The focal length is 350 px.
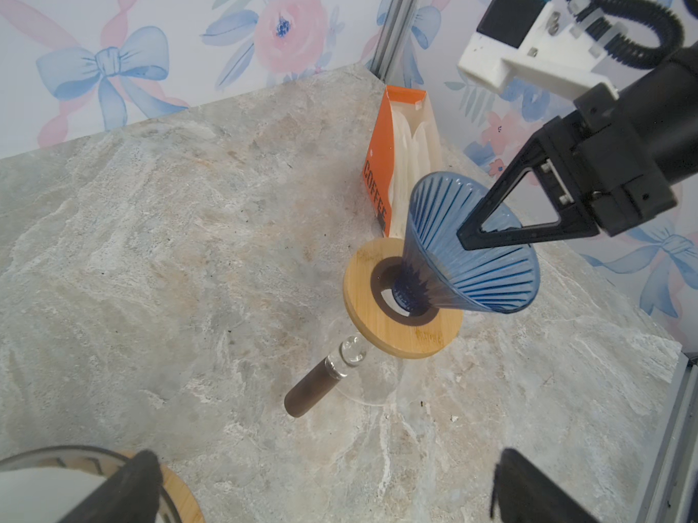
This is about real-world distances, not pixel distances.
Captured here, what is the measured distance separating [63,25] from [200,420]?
1.305 feet

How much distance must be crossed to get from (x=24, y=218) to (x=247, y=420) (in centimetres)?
30.6

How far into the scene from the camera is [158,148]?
0.443m

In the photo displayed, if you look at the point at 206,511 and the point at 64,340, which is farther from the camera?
the point at 64,340

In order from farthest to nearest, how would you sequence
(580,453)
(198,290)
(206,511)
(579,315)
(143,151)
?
(579,315)
(143,151)
(580,453)
(198,290)
(206,511)

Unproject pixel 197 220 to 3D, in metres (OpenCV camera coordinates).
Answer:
(-0.182, -0.045, 0.402)

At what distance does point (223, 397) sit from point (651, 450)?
0.488m

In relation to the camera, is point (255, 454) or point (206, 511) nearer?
point (206, 511)

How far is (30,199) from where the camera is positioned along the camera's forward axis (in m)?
0.354

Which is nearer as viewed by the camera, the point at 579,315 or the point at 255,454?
the point at 255,454

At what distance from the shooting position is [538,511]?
7.7cm

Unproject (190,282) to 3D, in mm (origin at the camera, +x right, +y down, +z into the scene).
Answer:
(-171, 21, 359)

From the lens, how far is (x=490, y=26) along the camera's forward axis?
22.0 cm

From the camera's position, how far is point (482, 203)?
0.246 meters

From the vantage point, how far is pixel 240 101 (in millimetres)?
540

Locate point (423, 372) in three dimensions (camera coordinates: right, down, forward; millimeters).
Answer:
(80, 115, 383)

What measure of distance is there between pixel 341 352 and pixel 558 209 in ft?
0.551

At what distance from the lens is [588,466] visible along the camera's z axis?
0.383 meters

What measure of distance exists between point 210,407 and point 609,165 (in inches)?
12.91

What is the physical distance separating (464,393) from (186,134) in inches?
18.53

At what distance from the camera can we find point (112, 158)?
413mm

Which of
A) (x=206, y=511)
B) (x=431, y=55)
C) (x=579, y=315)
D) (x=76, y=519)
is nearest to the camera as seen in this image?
(x=76, y=519)

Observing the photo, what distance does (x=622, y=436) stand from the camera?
1.369 ft
